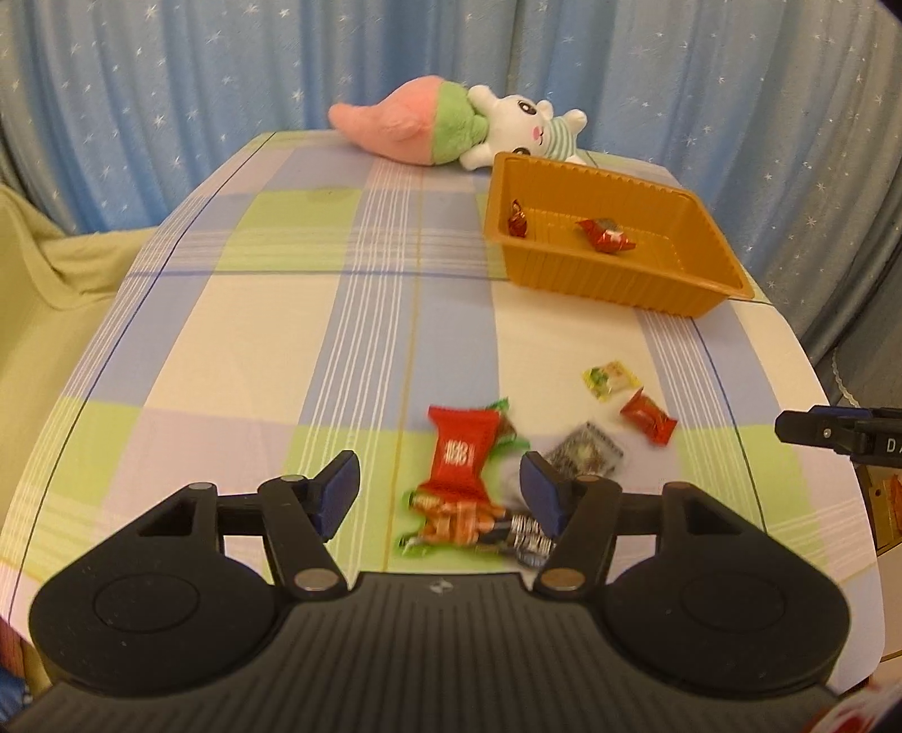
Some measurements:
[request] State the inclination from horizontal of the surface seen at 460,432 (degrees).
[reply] 6
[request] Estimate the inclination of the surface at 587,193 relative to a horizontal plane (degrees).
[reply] 75
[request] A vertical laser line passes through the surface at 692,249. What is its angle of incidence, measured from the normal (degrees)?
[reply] 76
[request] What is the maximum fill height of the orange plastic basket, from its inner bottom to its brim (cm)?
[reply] 6.5
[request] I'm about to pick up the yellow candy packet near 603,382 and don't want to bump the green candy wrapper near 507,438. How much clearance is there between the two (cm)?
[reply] 7.7
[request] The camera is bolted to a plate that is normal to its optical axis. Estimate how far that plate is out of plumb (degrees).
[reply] 51
